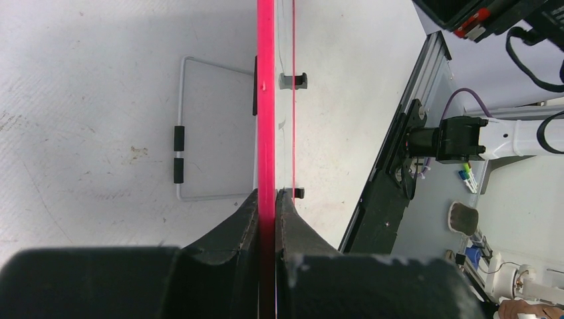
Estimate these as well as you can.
The camera is separated from pixel column 450, row 159 by 52.6 centimetres.
A string stretched from pixel column 450, row 159 to pixel column 243, row 133 would measure 39.8 centimetres.
The distance between the camera and pixel column 241, row 80 comes out to 35.2 centimetres.
Seen from the camera, of pixel column 243, row 133 and pixel column 299, row 106 the further one is pixel column 299, row 106.
